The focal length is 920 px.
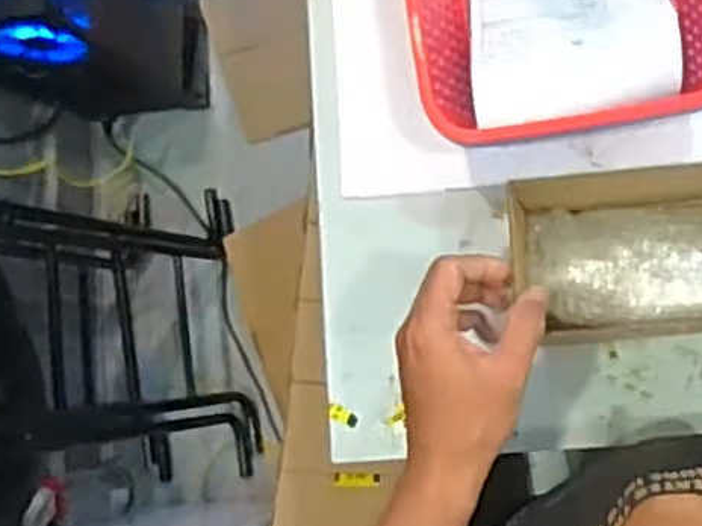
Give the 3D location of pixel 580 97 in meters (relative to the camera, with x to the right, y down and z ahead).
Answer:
(0.167, -0.120, 0.647)

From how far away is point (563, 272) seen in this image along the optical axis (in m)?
0.622

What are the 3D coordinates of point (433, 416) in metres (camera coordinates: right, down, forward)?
(0.048, 0.087, 0.518)

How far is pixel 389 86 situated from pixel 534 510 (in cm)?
36.0

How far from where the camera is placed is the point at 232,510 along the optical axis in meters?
1.598

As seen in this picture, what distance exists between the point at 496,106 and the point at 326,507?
52.9 cm

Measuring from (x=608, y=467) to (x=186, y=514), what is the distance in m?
1.110

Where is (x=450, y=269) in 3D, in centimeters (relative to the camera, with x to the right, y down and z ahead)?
(6.1, 0.4, 54.9)

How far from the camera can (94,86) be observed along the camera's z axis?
172.6 centimetres

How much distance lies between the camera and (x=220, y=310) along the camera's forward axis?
1.639 metres

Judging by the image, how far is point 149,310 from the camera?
167.2 centimetres

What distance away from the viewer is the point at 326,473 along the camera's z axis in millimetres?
1019

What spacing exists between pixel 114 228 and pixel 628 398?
3.559 feet

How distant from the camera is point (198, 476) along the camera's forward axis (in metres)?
1.639

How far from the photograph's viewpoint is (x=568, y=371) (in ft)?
2.303

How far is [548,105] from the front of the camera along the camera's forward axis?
651mm
